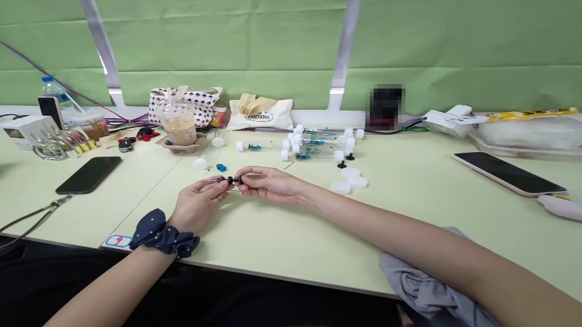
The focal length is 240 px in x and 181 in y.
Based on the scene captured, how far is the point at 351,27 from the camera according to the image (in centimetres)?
64.8

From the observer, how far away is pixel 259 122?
727 millimetres

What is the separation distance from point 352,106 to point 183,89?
0.507 m

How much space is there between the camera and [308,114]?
772mm

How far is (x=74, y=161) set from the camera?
0.547m

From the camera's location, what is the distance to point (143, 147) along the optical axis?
2.035 ft

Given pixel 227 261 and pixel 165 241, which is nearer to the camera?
pixel 165 241

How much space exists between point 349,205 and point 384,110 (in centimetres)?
51.2

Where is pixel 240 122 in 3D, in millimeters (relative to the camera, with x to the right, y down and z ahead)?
(-158, -169, 723)

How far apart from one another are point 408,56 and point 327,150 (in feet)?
1.205

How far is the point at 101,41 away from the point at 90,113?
337 mm

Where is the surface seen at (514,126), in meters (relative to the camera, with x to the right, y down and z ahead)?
(0.498, -0.121, 0.678)

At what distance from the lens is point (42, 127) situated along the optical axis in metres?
0.568

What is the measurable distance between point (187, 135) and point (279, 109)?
0.309 metres

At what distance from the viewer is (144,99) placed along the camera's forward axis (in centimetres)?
70.5

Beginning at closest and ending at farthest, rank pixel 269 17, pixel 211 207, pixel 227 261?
1. pixel 227 261
2. pixel 211 207
3. pixel 269 17

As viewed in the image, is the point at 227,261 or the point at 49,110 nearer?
the point at 227,261

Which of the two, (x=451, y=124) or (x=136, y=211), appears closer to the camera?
(x=136, y=211)

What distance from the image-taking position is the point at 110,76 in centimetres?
70.3

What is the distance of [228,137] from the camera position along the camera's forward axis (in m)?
0.685

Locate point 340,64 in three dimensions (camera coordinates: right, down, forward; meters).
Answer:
(0.141, -0.391, 0.725)

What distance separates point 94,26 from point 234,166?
0.767 metres

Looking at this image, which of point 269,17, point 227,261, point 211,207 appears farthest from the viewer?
point 269,17
